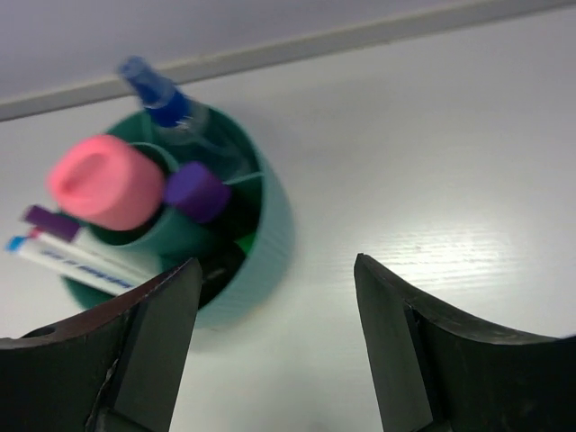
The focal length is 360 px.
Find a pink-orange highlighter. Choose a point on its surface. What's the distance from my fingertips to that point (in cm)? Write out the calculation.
Where the fingertips would meet: at (277, 264), depth ~ 14.9 cm
Pink-orange highlighter: at (104, 184), depth ~ 15.9 cm
Ahead = object depth - fingertip depth = 15.9 - 14.9 = 1.0 cm
Right of the fingertips ~ -7.8 cm
Down from the fingertips ~ -3.5 cm
Distance = sqrt(ahead**2 + right**2 + down**2) = sqrt(1.0**2 + (-7.8)**2 + (-3.5)**2) = 8.6 cm
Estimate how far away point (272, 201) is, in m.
0.213
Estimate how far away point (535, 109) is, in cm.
28.0
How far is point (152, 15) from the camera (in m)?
0.334
